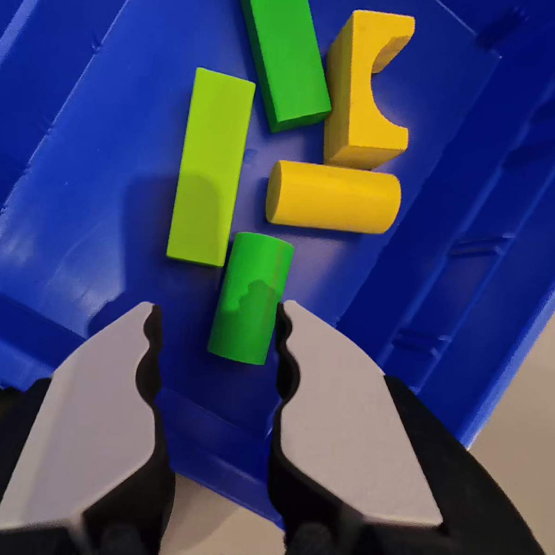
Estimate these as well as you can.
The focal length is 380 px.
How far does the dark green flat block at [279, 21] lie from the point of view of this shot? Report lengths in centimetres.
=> 20.3
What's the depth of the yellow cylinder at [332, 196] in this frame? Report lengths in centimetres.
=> 19.0
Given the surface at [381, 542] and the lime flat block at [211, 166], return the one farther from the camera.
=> lime flat block at [211, 166]
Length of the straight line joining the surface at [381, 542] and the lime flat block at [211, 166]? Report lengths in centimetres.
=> 17.0
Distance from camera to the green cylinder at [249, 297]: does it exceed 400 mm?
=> No.
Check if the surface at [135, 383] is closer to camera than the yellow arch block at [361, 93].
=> Yes.
